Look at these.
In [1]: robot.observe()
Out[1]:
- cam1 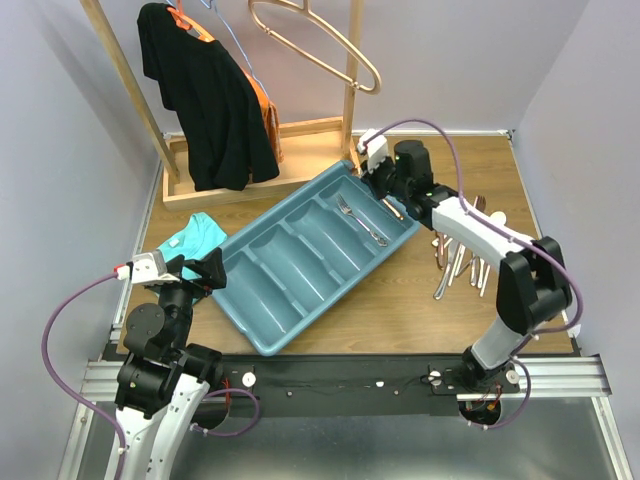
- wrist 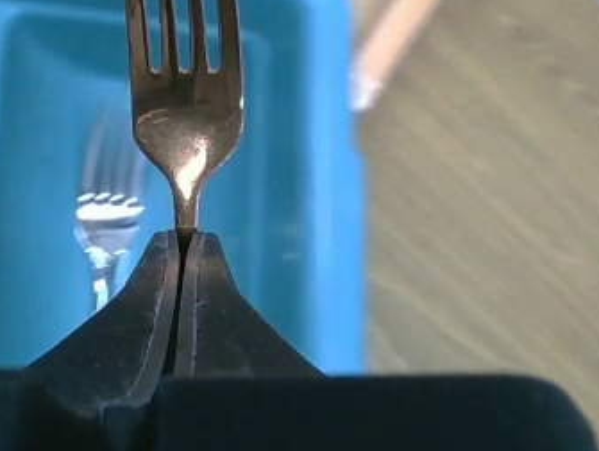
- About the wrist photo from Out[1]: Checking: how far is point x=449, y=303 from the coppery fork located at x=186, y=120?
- roughly 240 mm
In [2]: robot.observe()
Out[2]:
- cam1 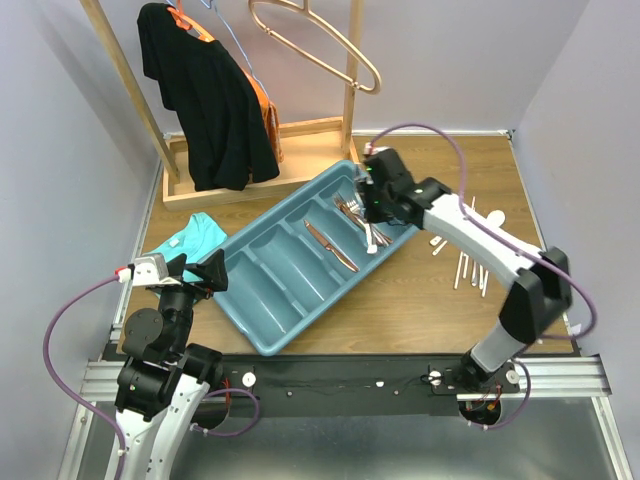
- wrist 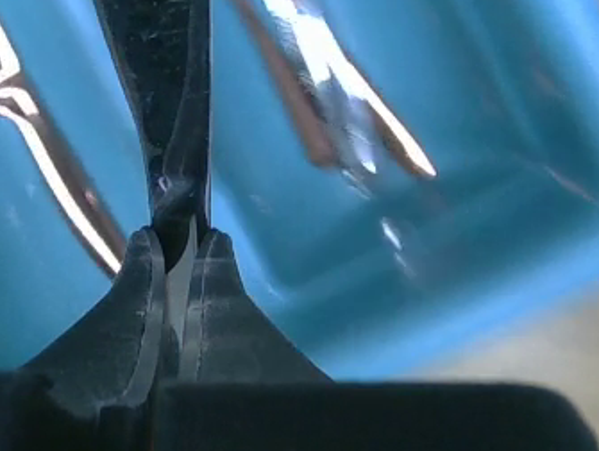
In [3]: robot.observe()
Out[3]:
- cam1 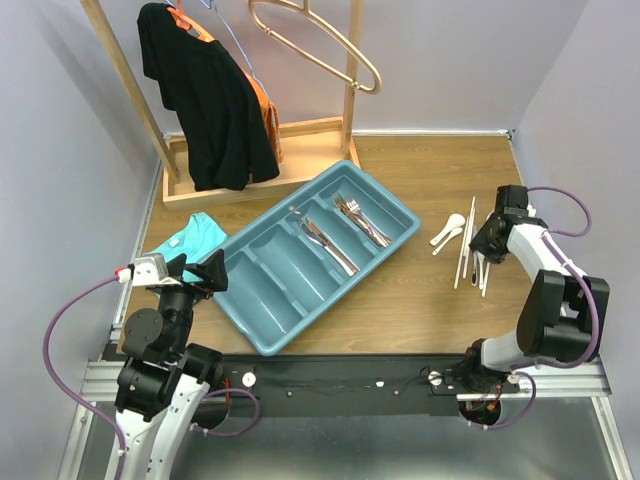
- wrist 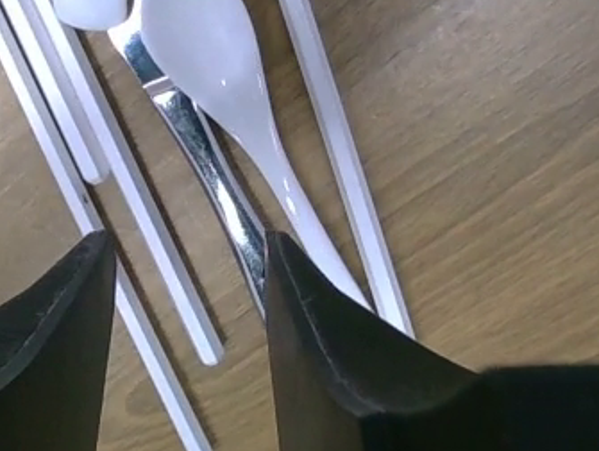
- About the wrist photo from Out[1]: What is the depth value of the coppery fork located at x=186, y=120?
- roughly 145 mm
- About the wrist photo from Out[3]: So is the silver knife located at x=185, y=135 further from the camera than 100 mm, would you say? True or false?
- true
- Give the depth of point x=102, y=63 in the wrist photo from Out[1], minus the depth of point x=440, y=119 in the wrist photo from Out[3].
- 110 mm
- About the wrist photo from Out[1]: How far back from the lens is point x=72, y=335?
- roughly 89 mm
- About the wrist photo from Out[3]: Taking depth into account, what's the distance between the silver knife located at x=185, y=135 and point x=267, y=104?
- roughly 24 mm
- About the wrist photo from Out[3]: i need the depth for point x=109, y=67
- roughly 174 mm
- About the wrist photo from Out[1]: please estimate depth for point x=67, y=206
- roughly 290 mm
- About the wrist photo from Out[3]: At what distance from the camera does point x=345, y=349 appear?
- roughly 86 mm
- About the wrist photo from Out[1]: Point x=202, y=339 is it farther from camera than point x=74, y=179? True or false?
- false
